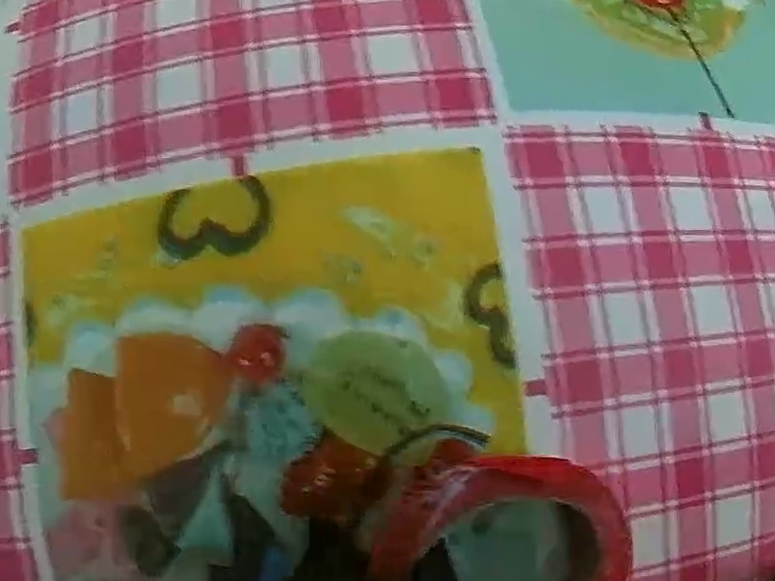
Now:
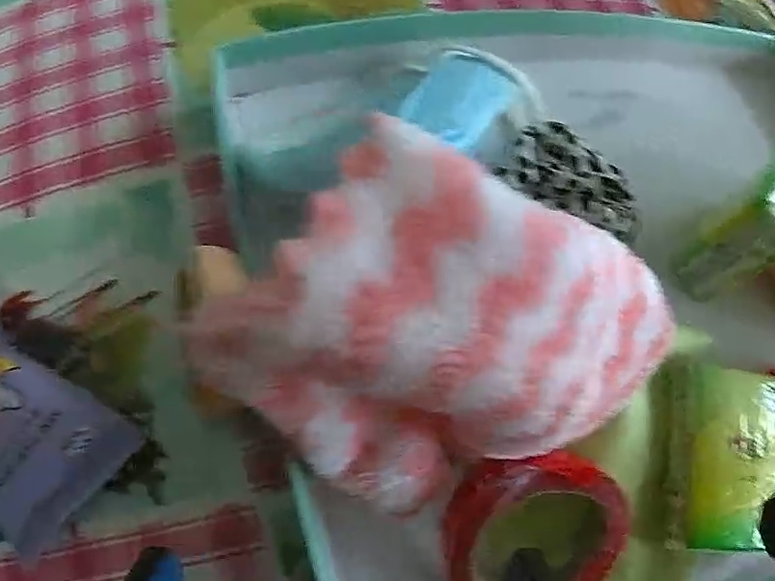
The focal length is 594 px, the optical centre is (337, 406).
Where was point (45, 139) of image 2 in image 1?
out of view
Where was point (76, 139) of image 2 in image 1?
out of view
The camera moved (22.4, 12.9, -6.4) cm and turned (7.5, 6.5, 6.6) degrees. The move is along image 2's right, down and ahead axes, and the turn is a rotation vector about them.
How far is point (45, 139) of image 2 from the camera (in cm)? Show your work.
Match in image 1: out of view, so can't triangulate
Depth by eye ~ 19.8 cm
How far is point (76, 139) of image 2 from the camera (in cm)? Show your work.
Match in image 1: out of view, so can't triangulate
Depth by eye ~ 19.8 cm
